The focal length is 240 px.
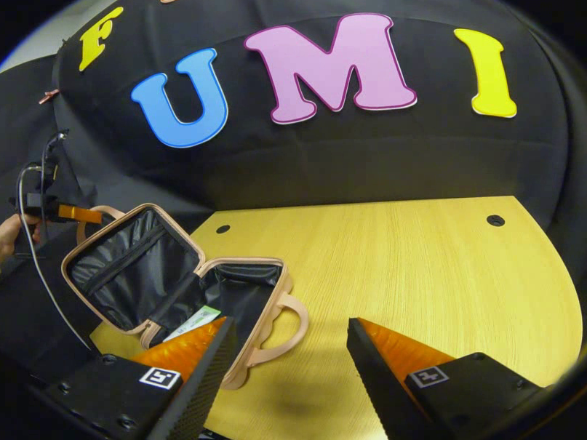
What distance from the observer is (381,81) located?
43.1 cm

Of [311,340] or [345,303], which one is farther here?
[345,303]

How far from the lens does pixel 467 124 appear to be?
426mm

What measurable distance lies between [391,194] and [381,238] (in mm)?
182

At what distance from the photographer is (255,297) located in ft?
1.52

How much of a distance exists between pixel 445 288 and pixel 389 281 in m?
0.12

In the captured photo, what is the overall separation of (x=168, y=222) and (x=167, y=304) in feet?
0.72

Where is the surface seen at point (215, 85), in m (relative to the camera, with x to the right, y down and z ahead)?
(-0.211, -0.422, 0.514)

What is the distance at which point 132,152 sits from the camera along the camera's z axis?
695 millimetres

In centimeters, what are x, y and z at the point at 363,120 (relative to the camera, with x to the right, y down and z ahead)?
(17.6, -28.1, 51.3)

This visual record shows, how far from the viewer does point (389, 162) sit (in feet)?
1.89

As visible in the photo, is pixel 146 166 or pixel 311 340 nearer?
pixel 311 340

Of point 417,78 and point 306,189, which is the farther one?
point 306,189

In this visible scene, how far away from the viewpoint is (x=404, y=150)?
538mm

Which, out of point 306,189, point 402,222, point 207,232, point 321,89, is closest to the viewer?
point 321,89

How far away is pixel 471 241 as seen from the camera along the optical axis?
43.6 cm

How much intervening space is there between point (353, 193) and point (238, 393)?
0.64m

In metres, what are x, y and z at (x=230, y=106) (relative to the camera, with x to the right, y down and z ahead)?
(-0.173, -0.358, 0.558)

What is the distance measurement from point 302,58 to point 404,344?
62.2 cm

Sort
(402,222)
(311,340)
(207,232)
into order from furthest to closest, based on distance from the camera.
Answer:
(207,232)
(402,222)
(311,340)

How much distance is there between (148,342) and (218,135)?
636mm

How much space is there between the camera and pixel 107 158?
656mm

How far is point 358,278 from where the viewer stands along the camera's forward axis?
465 mm
